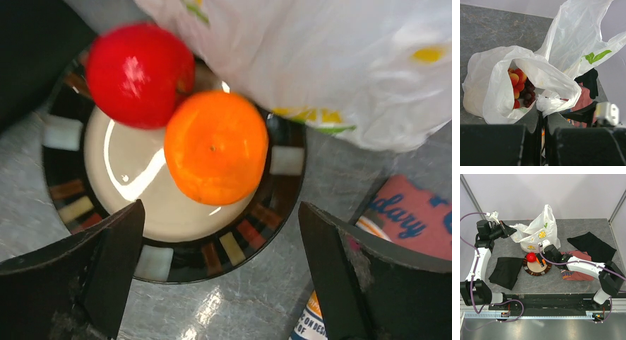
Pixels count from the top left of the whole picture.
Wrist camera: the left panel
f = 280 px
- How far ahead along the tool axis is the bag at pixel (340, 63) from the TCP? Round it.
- 6 centimeters.
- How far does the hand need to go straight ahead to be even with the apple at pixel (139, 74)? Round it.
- 8 centimeters.
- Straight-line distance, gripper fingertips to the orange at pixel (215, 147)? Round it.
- 5 centimeters.
